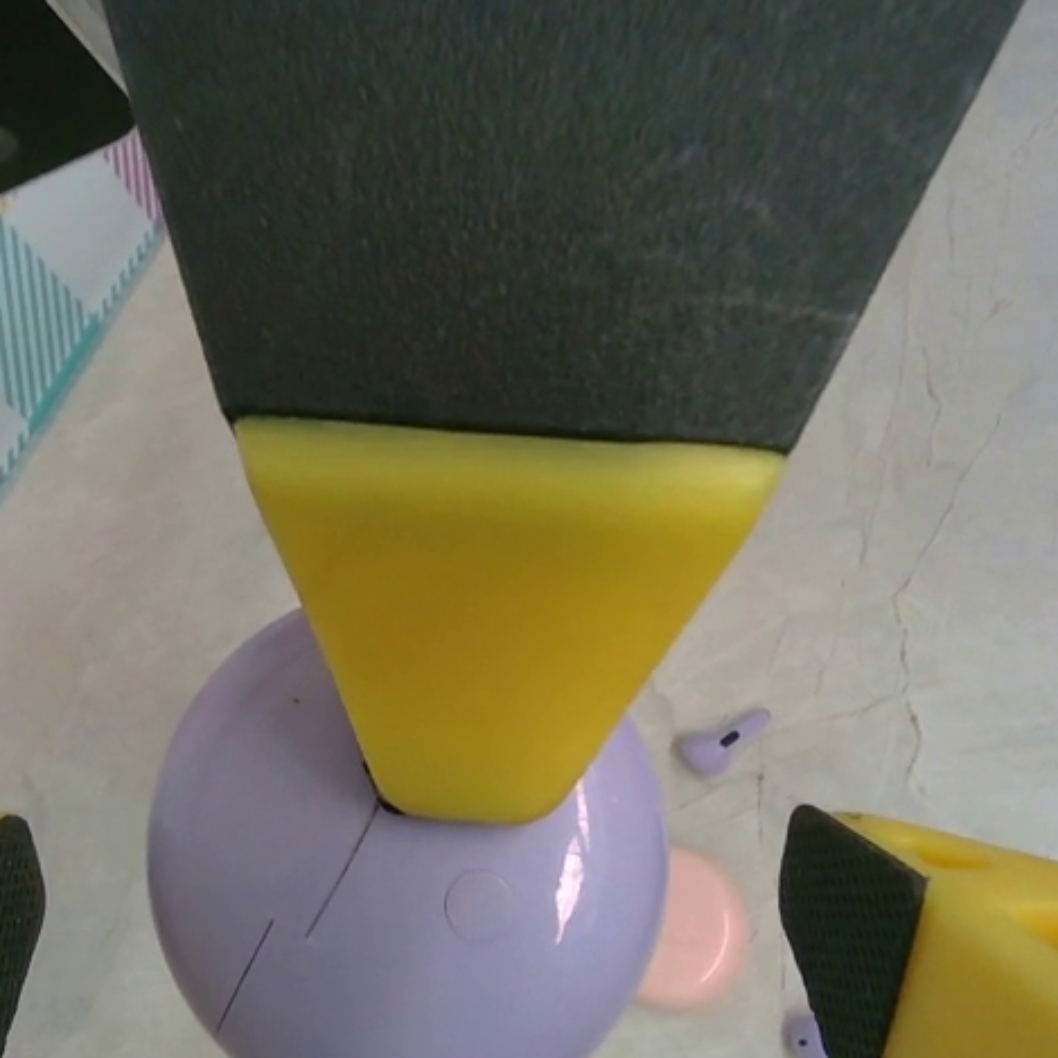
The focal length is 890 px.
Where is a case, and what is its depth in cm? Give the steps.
Location: (260, 887)
Edge pixels: (153, 800), (649, 960)
Span in pixels = √((649 − 153)² + (960 − 800)²) = 521 px
Physical span ≈ 5.0 cm
Depth = focal length × physical span / span in pixels = 890 × 5.0 / 521 = 8.5 cm
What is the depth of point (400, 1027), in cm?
7.5
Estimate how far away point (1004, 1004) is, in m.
0.06
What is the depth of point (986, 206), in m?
0.39
